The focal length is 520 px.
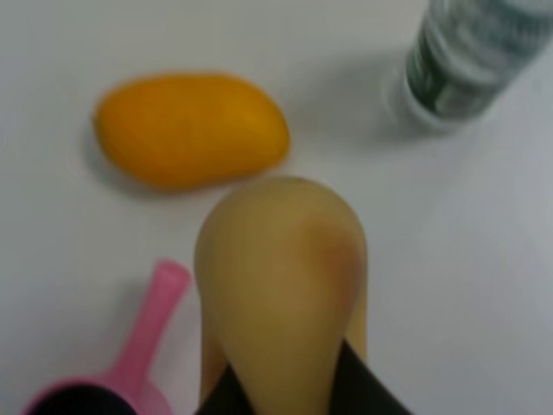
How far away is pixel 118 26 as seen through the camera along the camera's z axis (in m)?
0.361

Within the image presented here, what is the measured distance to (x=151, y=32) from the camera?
1.186 ft

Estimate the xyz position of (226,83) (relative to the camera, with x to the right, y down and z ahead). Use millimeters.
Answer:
(-30, -74, 322)

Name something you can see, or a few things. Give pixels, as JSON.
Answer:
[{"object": "orange mango", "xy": [190, 130]}, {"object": "potato", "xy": [281, 267]}]

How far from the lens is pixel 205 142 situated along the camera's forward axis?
315 millimetres

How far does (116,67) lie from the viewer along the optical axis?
0.358 meters

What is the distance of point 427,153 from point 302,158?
0.264ft

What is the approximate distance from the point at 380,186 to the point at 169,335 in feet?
0.533

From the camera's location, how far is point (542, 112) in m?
0.346

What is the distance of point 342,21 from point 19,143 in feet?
0.746

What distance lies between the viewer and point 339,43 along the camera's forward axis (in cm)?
35.8

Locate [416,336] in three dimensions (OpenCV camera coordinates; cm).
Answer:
(8.5, 7.9, 31.7)

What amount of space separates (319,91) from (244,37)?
0.209 feet

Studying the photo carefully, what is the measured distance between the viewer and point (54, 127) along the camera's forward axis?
342mm

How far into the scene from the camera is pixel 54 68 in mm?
351
